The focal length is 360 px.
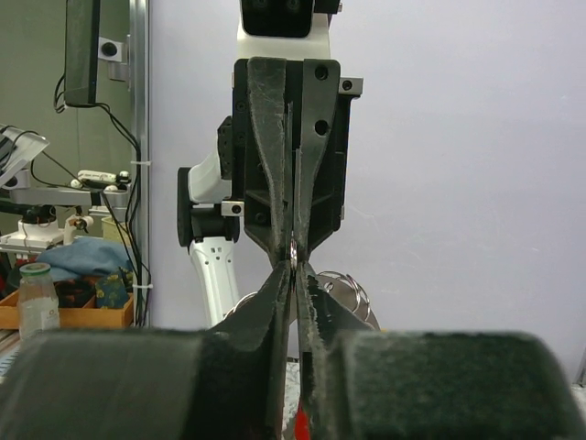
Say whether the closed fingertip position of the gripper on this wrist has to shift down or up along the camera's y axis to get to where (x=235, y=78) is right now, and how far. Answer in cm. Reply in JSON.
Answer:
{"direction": "up", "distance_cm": 10.3}

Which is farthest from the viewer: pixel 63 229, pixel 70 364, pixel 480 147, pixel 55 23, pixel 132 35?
pixel 55 23

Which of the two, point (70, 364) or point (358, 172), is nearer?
point (70, 364)

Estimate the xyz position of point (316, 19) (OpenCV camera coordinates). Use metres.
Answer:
(0.012, -0.121, 0.211)

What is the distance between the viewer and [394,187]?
2.377ft

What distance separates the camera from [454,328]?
2.619 feet

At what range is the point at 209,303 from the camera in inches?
19.80

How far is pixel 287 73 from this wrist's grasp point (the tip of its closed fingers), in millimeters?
112

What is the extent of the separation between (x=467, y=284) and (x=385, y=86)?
451 mm

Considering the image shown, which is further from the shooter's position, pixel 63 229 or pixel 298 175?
pixel 63 229

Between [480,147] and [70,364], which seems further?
[480,147]

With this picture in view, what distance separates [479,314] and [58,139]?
2.79 meters

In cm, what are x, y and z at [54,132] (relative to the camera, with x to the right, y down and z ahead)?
(-168.9, -64.0, 247.6)

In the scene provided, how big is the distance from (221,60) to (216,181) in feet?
1.09

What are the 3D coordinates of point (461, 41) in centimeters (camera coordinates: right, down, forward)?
(30.7, -33.8, 65.7)

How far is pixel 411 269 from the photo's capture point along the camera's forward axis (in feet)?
2.51

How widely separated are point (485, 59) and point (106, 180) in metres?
1.64

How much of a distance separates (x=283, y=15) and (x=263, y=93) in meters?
0.05

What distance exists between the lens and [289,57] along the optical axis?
0.21m

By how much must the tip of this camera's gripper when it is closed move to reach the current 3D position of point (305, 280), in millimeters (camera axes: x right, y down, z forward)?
(4, 0, -32)

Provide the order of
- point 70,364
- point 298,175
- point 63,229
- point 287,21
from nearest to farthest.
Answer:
point 70,364 < point 298,175 < point 287,21 < point 63,229

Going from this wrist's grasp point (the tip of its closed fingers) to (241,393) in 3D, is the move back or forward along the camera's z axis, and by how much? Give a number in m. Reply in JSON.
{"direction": "back", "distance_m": 0.109}

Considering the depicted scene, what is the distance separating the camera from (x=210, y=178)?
47.2cm

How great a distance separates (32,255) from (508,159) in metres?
1.37

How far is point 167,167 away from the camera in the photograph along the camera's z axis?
0.72 m

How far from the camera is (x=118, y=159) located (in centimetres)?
250.7

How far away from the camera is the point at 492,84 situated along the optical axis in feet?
2.21
